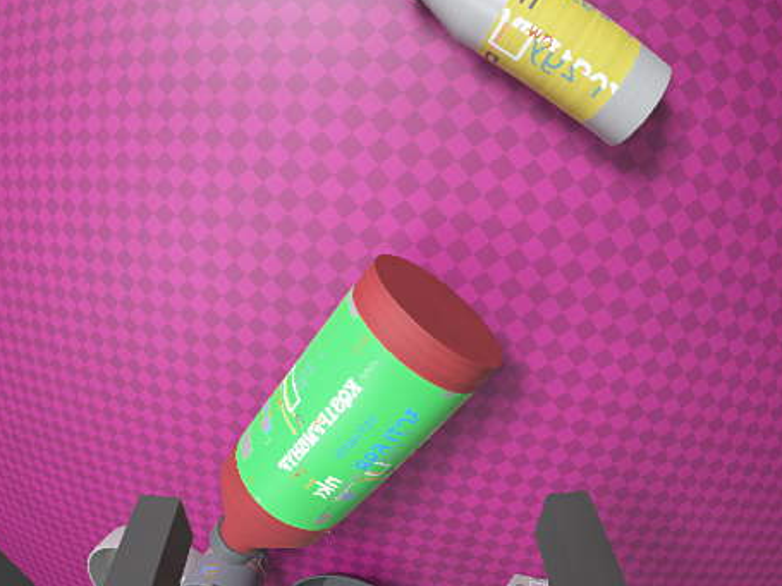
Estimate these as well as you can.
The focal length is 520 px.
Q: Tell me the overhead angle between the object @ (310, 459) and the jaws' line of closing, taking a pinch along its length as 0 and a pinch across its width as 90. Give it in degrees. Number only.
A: 54
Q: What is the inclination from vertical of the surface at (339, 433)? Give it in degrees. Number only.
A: 83
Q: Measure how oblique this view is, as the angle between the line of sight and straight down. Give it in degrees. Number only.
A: 20
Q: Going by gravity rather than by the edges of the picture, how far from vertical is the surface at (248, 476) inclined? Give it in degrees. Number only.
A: 51
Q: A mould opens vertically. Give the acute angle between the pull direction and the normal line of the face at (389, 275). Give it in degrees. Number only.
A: 90
